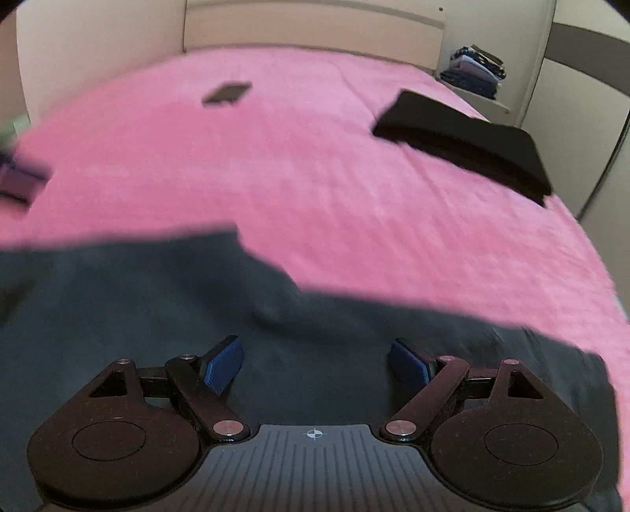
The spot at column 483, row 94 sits one hundred fifteen centimetres from the camera.
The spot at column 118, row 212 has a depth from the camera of twenty-five centimetres.
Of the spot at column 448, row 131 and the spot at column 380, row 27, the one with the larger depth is the spot at column 380, row 27.
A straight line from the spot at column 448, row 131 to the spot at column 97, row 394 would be fifty-one centimetres long.
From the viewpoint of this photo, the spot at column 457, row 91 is one hundred fifteen centimetres away.
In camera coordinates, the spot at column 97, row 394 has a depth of six centimetres.
